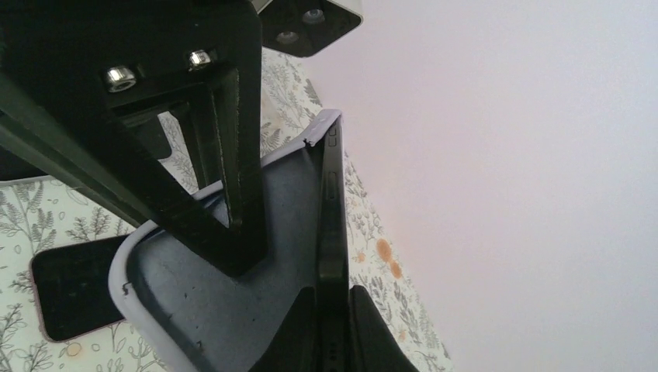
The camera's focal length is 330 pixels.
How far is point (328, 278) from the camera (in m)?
0.08
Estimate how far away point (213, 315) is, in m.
0.10
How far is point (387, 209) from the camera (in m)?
0.59
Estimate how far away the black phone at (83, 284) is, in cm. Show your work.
True size ≈ 6.9 cm
Opposite edges: (76, 245), (92, 330)
Size in the image = √((92 - 76)² + (330 - 245)²) = 86 px
Distance = focal length · true size / size in the image = 330 · 6.9 / 86 = 26.5 cm
